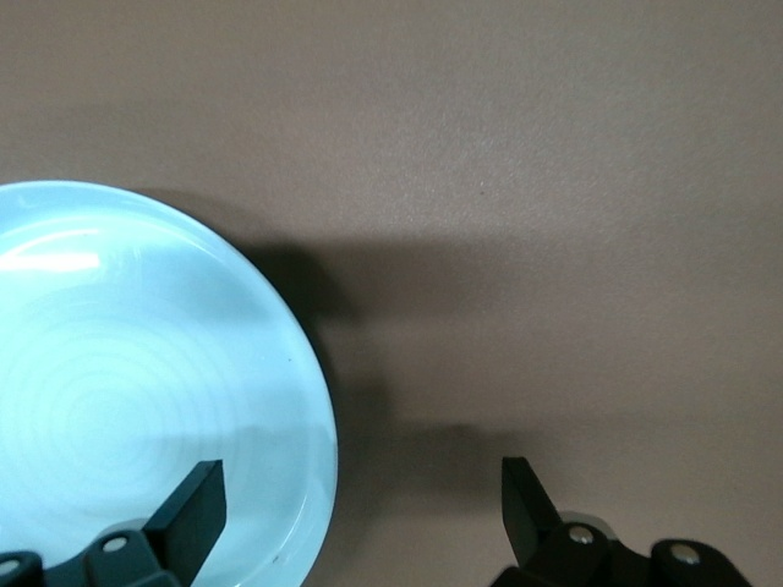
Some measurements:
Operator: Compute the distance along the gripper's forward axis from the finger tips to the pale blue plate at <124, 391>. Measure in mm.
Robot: Around 21 mm forward.
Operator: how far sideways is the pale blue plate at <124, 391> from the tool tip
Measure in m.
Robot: 0.093 m to the left, approximately.
